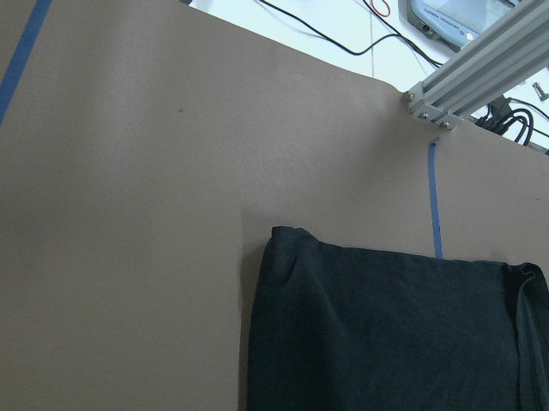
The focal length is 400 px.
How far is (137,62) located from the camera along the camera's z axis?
0.33m

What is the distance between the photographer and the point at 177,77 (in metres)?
0.34

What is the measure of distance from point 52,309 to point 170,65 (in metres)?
0.22

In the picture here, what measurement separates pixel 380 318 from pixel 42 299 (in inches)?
10.08

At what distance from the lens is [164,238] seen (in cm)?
29.3

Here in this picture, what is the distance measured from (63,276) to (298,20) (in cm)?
49.6

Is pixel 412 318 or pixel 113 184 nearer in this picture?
pixel 113 184

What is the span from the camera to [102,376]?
247mm

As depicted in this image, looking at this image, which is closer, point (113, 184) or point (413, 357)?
point (113, 184)

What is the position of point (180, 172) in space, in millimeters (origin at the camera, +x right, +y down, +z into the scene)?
(-75, -28, 316)

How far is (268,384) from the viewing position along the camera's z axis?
281 mm

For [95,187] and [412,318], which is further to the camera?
[412,318]

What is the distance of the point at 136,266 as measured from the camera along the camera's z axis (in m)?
0.28

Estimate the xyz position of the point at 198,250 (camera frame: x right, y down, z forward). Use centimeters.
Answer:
(-5.8, 3.2, 30.1)

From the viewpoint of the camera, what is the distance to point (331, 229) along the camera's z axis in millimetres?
361

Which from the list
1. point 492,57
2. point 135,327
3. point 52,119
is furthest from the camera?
point 492,57

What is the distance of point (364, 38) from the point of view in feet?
2.12

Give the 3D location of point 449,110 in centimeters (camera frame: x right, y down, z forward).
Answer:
(19.5, -10.8, 44.5)

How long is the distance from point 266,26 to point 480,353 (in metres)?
0.48

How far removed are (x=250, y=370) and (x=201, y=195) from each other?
136 mm

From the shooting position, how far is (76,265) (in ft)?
0.86

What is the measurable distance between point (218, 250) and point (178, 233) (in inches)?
1.29

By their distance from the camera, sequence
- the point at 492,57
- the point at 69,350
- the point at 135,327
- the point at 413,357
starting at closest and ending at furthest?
the point at 69,350, the point at 135,327, the point at 413,357, the point at 492,57
